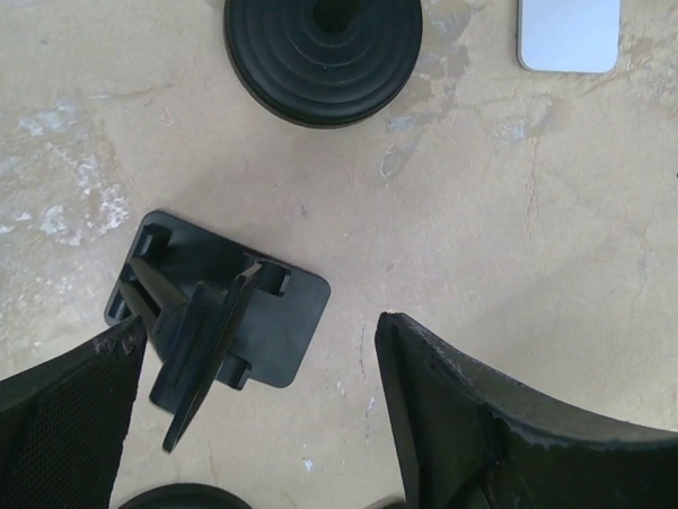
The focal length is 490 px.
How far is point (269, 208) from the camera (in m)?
0.280
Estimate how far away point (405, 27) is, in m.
0.268
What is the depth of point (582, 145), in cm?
30.9
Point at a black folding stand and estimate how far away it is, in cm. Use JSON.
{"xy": [227, 305], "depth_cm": 17.2}
